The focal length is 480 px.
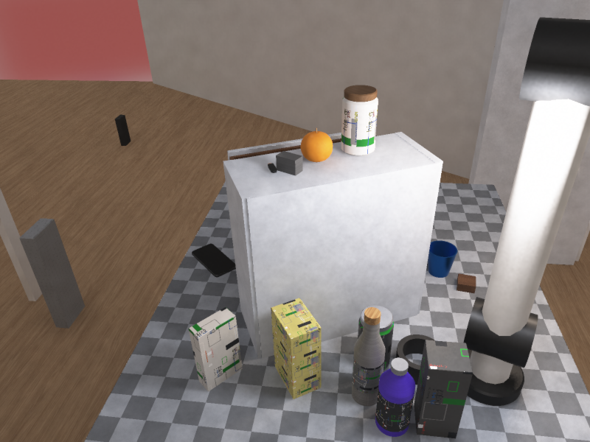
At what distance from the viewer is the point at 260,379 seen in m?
1.039

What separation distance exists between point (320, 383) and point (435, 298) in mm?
414

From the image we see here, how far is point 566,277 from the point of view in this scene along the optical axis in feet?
8.181

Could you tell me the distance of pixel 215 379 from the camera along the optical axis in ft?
3.325

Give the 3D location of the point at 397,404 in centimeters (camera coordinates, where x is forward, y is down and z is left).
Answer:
(86.2, 33.2, -18.5)

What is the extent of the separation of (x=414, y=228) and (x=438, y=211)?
606mm

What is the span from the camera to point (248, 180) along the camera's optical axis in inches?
36.22

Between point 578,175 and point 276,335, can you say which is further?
point 578,175

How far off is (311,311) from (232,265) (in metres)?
0.382

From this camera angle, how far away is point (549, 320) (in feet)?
3.811

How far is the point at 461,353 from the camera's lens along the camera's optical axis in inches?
33.13

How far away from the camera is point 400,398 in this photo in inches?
33.58

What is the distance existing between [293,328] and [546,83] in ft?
1.932

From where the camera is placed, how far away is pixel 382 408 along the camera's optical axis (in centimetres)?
89.1

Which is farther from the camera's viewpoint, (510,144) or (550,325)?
(510,144)

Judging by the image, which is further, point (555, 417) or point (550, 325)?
point (550, 325)

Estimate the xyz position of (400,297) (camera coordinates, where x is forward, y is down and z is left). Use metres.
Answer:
(1.135, 0.182, -0.252)

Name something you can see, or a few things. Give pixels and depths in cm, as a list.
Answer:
- cup (440,263): 127.3 cm
- box (442,388): 83.8 cm
- bottle (394,399): 85.7 cm
